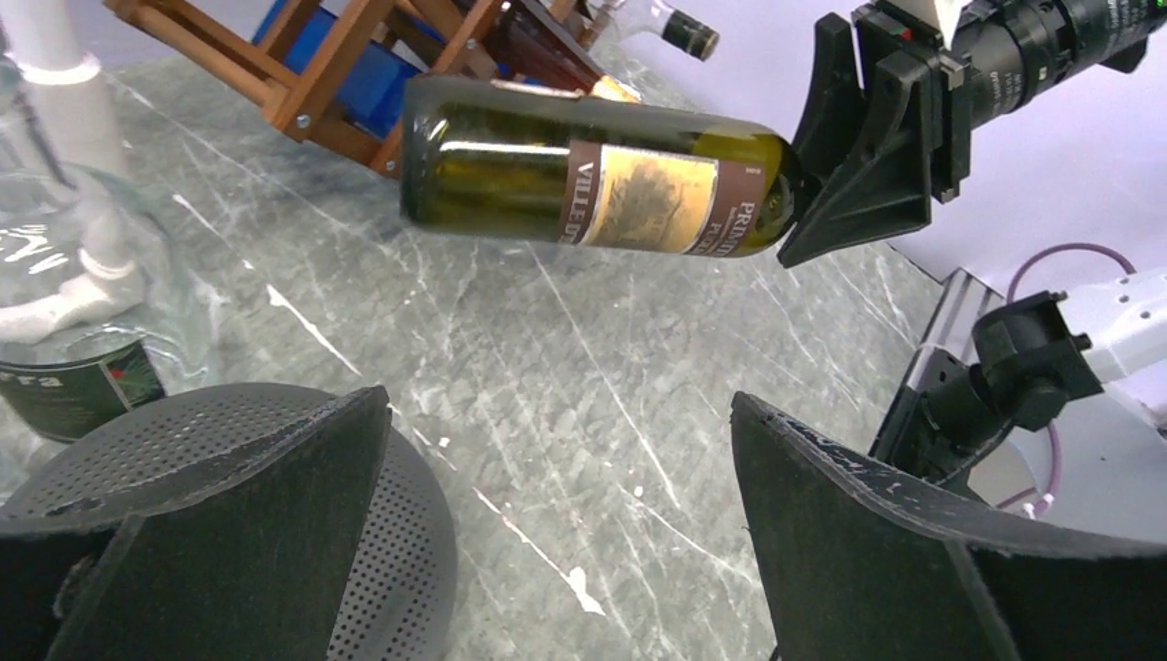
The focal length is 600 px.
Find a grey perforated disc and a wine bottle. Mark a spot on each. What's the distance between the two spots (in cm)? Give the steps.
Grey perforated disc: pixel (391, 627), depth: about 27.3 cm
Wine bottle: pixel (541, 164), depth: about 26.5 cm
Gap across the image: about 22.3 cm
Depth gap = 27.3 - 26.5 = 0.8 cm
Distance = sqrt(gap across the image^2 + depth gap^2) = sqrt(22.3^2 + 0.8^2) = 22.3 cm
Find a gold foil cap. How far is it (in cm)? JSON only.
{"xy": [610, 83], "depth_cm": 47.1}
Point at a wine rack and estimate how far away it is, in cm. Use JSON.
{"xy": [354, 127], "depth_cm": 37.9}
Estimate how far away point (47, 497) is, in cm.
26.0
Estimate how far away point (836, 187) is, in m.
0.311
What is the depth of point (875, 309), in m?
0.653
